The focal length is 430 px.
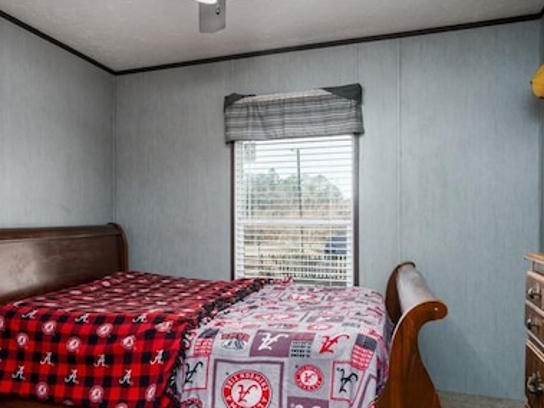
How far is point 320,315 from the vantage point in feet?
7.13

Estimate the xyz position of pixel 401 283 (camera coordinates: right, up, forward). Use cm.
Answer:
(67, -42, 232)

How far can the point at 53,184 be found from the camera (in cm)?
326

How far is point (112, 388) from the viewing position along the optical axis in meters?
1.86

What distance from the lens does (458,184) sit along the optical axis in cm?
325

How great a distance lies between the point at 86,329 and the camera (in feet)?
6.55

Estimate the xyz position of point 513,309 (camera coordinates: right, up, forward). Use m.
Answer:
(1.66, -0.74, 3.12)

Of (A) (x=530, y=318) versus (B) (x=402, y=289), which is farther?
(B) (x=402, y=289)

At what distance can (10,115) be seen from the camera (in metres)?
2.89

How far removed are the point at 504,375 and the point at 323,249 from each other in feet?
4.99

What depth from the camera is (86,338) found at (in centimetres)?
197

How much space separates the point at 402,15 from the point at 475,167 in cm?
117

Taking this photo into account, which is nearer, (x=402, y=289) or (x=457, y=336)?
(x=402, y=289)

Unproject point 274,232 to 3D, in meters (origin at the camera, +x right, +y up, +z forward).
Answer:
(0.01, -0.24, 3.62)

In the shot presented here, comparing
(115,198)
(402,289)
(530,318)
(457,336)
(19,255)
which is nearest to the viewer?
(530,318)

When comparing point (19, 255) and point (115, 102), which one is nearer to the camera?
point (19, 255)

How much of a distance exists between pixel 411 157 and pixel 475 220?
636 millimetres

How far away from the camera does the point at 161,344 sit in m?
1.87

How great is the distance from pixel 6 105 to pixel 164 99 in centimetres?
136

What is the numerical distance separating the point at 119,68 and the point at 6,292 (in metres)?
2.33

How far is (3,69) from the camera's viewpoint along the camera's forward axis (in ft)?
9.37

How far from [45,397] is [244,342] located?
105cm

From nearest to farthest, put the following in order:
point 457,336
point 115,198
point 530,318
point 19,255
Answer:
1. point 530,318
2. point 19,255
3. point 457,336
4. point 115,198
